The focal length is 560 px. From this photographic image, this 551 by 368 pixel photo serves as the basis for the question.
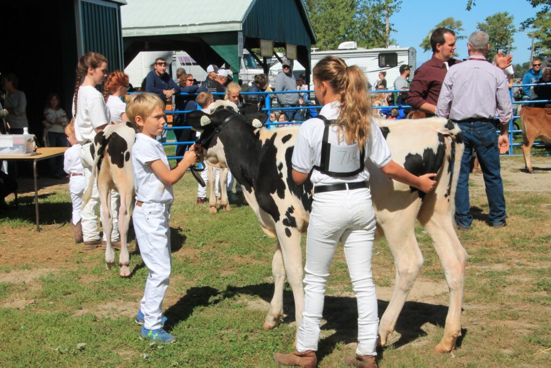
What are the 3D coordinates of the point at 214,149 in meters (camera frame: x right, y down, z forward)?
(-0.53, -0.30, 4.92)

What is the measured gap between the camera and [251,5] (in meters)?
18.9

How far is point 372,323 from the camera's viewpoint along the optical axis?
3.61 metres

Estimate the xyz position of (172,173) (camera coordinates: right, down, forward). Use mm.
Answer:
(-793, -79, 4324)

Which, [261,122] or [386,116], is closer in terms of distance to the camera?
[261,122]

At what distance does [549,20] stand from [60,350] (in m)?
36.4

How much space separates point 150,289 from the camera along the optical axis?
14.5ft

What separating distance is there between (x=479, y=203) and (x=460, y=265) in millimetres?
5248

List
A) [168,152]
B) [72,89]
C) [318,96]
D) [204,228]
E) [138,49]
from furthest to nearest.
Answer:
1. [138,49]
2. [168,152]
3. [72,89]
4. [204,228]
5. [318,96]

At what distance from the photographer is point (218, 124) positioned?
4.87m

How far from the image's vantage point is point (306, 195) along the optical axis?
13.9 feet

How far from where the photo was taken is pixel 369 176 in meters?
3.81

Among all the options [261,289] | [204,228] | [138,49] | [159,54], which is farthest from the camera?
[159,54]

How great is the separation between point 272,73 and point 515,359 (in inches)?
1180

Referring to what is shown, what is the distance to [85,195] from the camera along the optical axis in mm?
6742

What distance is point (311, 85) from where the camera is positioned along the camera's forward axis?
32.4m

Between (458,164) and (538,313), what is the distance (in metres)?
1.53

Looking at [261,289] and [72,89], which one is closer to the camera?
[261,289]

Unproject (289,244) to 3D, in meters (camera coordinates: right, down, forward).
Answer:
(0.10, 0.46, 4.29)

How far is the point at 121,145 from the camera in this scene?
6324mm

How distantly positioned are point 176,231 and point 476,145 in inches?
167

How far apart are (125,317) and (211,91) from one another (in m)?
8.93

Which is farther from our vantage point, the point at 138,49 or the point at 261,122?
the point at 138,49
